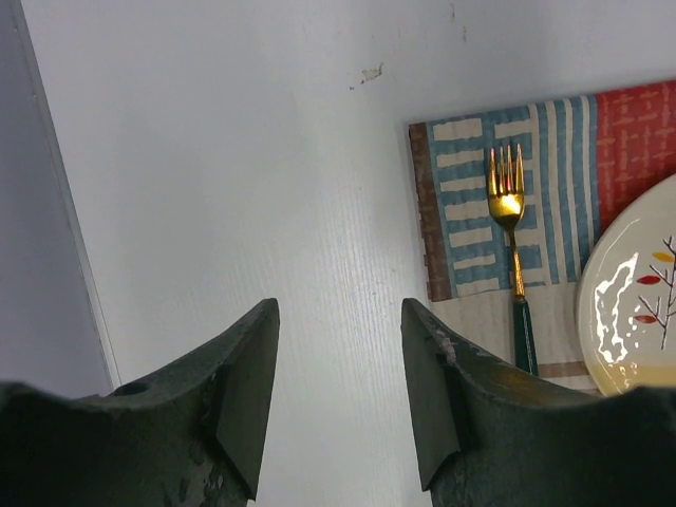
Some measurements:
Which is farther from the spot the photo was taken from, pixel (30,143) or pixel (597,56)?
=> pixel (30,143)
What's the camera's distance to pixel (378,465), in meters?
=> 0.346 m
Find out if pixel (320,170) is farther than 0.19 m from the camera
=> yep
